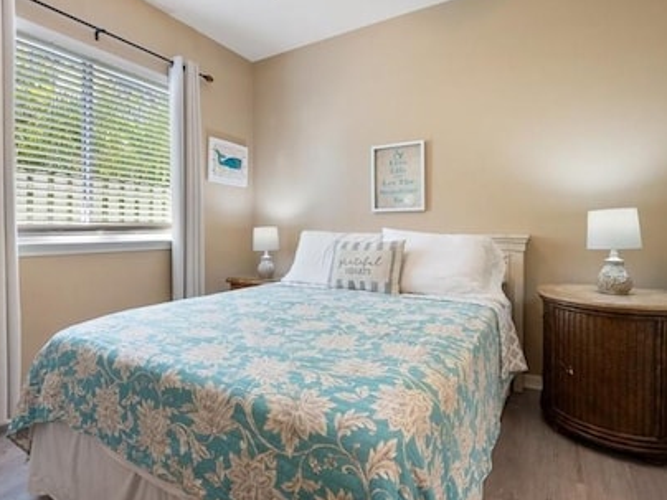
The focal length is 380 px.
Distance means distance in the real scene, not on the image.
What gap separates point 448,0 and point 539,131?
118 centimetres

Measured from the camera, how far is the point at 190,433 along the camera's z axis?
40.9 inches

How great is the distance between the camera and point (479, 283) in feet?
7.45

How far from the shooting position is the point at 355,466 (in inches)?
30.5

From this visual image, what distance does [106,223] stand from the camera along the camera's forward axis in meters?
2.65

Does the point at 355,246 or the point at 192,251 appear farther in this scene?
the point at 192,251

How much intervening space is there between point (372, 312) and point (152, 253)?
191 cm

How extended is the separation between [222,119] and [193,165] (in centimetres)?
69

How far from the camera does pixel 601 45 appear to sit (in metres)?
2.29

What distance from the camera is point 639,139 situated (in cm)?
222

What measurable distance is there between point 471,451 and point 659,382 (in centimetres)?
109

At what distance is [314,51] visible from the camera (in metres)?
3.35

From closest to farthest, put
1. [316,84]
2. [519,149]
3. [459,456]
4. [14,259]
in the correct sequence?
[459,456]
[14,259]
[519,149]
[316,84]

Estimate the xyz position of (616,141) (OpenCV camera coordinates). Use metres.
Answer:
(1.70, -0.66, 2.27)

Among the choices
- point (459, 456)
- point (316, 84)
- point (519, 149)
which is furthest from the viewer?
point (316, 84)

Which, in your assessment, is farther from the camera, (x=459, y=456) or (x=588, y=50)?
(x=588, y=50)

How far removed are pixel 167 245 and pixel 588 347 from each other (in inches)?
110

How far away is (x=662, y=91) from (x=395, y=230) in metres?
1.78

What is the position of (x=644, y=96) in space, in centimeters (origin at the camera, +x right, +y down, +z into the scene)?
(181, -90, 219)

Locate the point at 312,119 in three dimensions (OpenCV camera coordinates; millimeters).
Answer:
(-191, -1187, 3400)

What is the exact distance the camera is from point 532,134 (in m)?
2.51

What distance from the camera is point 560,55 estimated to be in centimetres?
240
